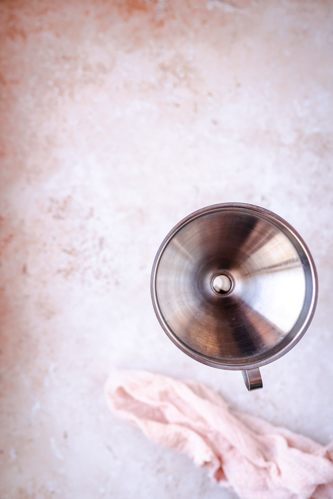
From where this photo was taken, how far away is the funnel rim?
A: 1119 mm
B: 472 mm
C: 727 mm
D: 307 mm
D: 307 mm
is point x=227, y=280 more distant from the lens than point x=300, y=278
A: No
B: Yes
B: Yes
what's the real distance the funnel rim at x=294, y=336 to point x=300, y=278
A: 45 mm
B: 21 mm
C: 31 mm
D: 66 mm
A: 45 mm
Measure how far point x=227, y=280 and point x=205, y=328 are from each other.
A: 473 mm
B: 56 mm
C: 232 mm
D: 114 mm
B: 56 mm
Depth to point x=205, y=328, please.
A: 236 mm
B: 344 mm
B: 344 mm
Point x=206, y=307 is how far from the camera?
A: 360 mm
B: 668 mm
A: 360 mm
